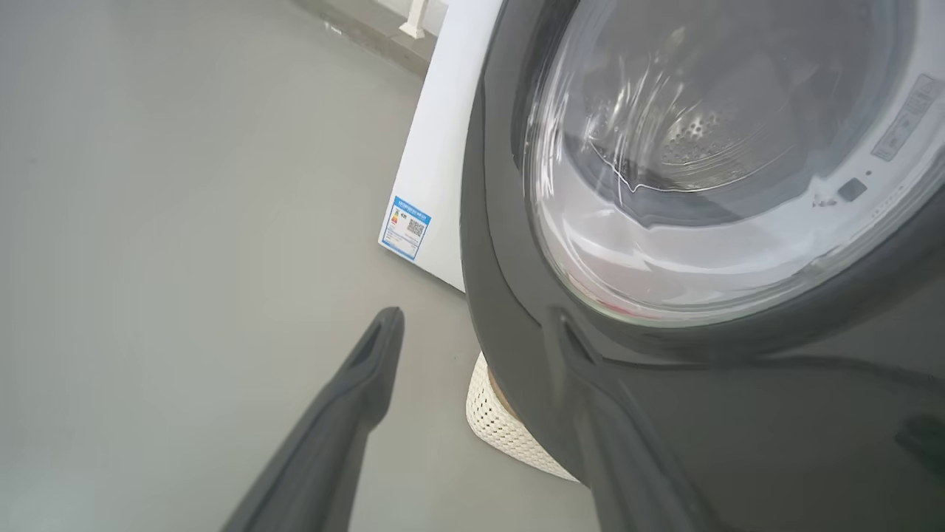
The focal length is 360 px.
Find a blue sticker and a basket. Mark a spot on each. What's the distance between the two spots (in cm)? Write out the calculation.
Blue sticker: at (405, 227), depth ≈ 64.4 cm
Basket: at (509, 429), depth ≈ 45.7 cm
Difference in the image plane ≈ 31.9 cm
Depth difference = 64.4 − 45.7 = 18.7 cm
Distance = √(difference in the image plane² + depth difference²) = √(31.9² + 18.7²) = 37.0 cm
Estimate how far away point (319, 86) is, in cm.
97.4
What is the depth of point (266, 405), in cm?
45.9
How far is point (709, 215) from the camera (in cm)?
48.0
